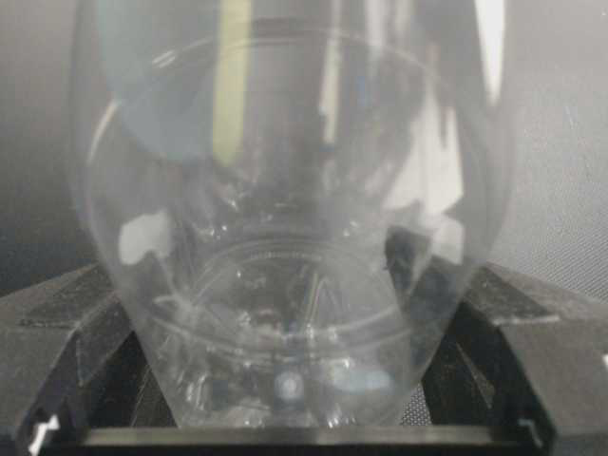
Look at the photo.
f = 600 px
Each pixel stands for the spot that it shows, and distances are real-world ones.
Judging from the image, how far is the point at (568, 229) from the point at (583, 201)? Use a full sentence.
The 3D distance between the point at (568, 229) and the point at (583, 201) comes to 0.4 inches.
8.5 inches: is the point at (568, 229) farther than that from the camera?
no
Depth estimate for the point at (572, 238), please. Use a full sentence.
From where the picture was taken, the point at (572, 238) is about 6.0 inches away.
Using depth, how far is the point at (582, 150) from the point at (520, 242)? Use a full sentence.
The segment joining the point at (582, 150) and the point at (520, 242) has a length of 1.5 inches.
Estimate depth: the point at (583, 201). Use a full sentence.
Looking through the camera, the point at (583, 201) is about 6.3 inches away.
